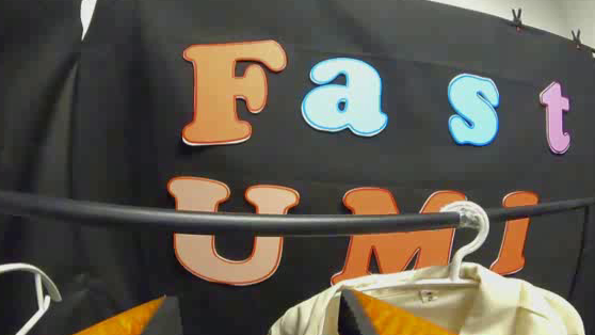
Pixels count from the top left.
- distance camera to the spot at (81, 8) (cm): 88.8
- range to the spot at (96, 156) (cm): 86.7
- sensor-to-spot at (381, 269) distance (cm): 87.7
- the spot at (362, 26) z distance from camera (cm): 96.6
- the spot at (188, 93) camera depth (cm): 90.4
